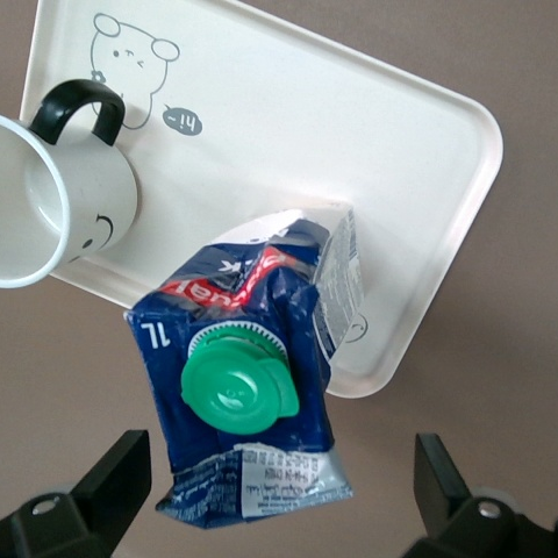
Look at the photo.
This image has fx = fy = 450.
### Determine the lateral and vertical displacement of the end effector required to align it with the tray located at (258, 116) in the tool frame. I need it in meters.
0.026 meters left, 0.151 meters up

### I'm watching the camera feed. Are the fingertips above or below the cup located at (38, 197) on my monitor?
Below

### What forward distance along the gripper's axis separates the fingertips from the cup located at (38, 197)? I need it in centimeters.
17.2 centimeters

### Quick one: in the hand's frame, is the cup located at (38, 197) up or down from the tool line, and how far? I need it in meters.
0.101 meters up

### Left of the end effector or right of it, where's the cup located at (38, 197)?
Left

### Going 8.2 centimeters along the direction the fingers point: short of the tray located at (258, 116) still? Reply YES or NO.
YES

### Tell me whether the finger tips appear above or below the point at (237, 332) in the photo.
Below

